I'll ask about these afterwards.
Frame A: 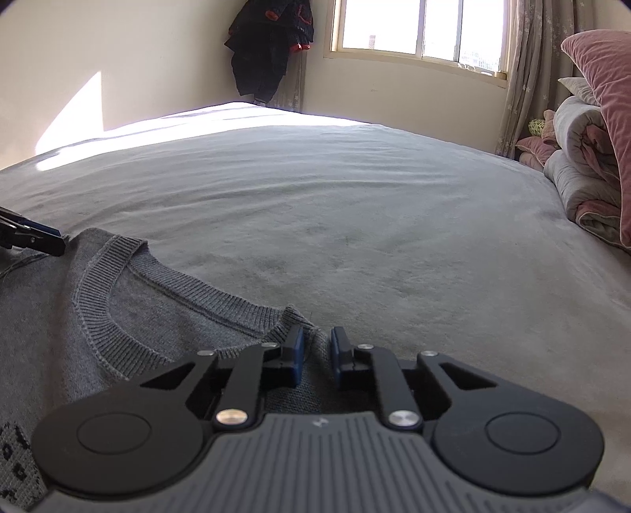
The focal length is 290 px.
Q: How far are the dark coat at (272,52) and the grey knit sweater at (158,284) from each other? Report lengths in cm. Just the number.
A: 215.4
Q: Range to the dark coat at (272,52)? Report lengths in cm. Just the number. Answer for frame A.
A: 168.0
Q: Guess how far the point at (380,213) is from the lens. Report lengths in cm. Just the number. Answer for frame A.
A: 32.1
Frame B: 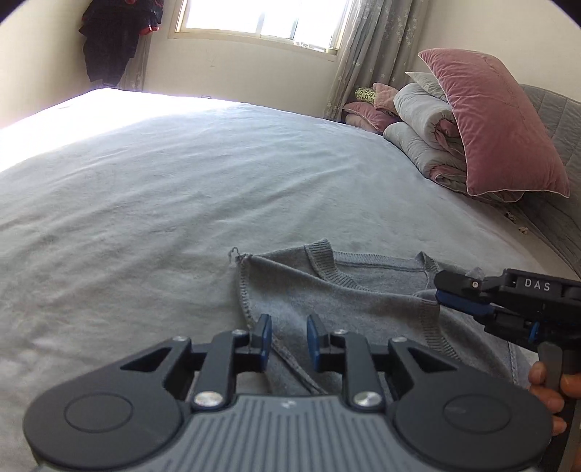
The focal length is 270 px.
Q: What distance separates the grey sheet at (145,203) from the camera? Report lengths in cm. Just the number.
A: 29.2
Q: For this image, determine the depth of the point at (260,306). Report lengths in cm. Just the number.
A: 19.8
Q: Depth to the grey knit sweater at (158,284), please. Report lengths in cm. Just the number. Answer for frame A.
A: 16.2
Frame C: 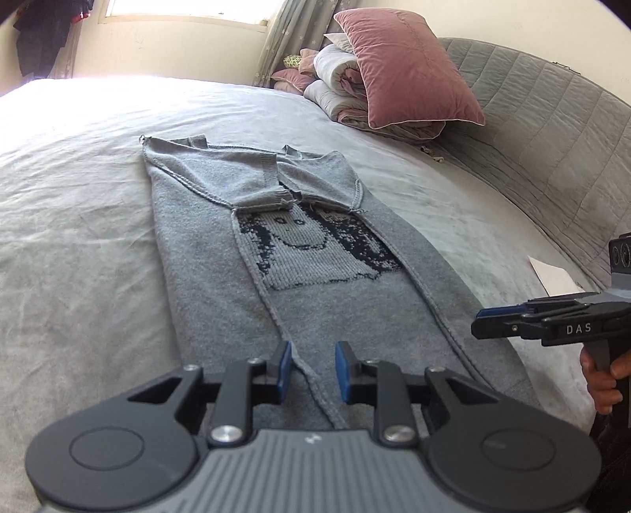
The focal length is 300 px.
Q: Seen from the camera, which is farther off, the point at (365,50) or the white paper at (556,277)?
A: point at (365,50)
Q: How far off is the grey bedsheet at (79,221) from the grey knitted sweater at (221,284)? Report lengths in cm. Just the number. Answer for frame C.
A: 15.9
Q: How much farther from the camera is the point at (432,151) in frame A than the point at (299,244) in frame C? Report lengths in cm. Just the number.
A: 45.2
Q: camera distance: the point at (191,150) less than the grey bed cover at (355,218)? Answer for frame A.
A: no
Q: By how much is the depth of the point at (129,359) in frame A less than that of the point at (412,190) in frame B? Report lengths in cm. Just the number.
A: 48.7
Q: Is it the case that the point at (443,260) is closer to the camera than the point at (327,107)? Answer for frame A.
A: yes
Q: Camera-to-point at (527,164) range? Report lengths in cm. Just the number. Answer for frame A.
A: 125.6
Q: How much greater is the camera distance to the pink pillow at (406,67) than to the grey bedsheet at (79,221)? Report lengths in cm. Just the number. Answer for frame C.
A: 53.4
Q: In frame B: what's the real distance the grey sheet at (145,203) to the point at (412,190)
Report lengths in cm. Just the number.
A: 57.5
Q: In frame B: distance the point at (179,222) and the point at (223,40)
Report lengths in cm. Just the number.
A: 218.5
